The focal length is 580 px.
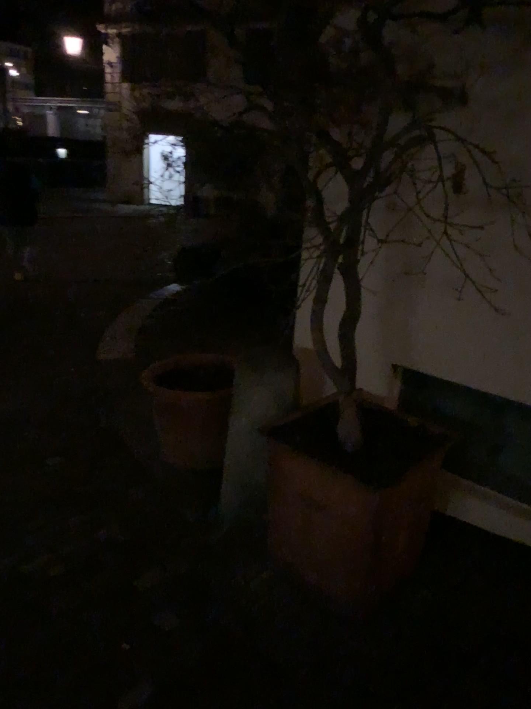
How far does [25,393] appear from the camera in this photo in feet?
12.7

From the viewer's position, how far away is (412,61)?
70.8 inches

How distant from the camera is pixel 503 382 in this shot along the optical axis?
2.06 m

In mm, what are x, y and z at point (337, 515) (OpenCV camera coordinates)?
(228, 526, 1821)

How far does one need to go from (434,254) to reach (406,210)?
0.61m

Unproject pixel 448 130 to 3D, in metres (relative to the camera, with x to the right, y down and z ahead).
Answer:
(0.43, -0.50, 1.35)

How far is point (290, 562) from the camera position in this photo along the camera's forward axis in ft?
6.90

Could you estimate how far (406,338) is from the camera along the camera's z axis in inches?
90.7

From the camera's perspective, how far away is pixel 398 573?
207 centimetres

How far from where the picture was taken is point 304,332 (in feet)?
8.46

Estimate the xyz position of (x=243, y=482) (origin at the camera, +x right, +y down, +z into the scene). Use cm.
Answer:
(-8, 54, 235)

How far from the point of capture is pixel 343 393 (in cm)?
188

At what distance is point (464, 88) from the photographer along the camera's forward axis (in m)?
1.91

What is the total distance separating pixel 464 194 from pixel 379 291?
633 millimetres

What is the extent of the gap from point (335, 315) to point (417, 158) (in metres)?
1.00
